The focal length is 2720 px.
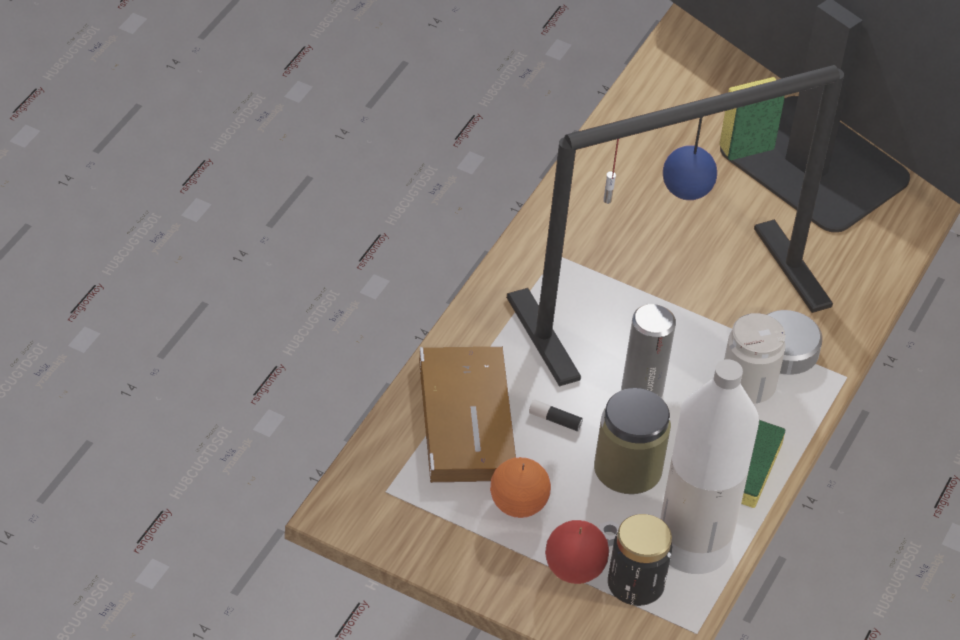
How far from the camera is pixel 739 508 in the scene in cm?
313.3

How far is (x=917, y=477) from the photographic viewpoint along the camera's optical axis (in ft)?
14.603

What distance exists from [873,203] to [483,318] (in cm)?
56.6

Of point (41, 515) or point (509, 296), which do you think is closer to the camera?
point (509, 296)

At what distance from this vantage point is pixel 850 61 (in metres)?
3.485

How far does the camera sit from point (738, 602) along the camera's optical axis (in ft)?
13.954

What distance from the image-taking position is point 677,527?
123.21 inches

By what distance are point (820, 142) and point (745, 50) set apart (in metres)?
0.337

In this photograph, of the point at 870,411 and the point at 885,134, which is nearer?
the point at 885,134

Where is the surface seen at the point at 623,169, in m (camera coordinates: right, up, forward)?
(0.191, 0.201, 3.630)

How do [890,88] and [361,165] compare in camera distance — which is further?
[361,165]

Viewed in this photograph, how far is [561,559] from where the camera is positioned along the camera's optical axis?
3113 mm

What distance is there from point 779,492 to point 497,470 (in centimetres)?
34.9

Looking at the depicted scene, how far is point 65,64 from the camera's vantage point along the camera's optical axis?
4981mm

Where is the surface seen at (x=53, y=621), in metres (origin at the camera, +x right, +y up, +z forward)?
(-0.649, -0.459, 4.140)

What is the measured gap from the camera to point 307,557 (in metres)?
4.255

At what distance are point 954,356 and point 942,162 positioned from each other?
48.26 inches
